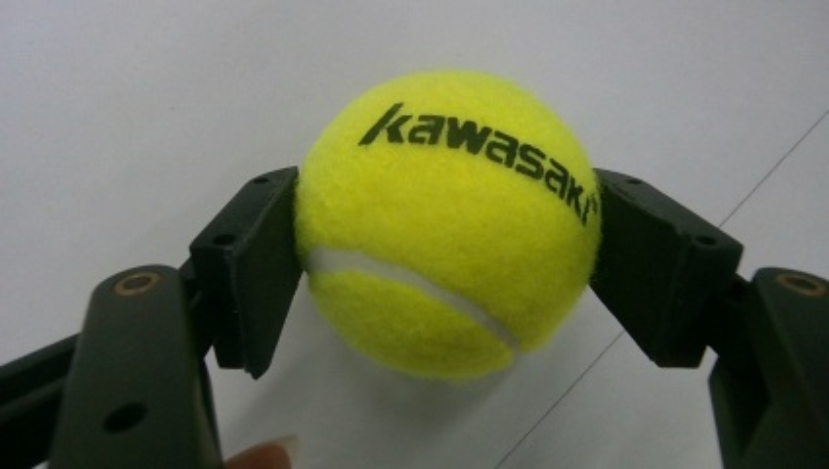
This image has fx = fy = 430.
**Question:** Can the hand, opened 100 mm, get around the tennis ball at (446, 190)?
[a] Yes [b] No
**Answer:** a

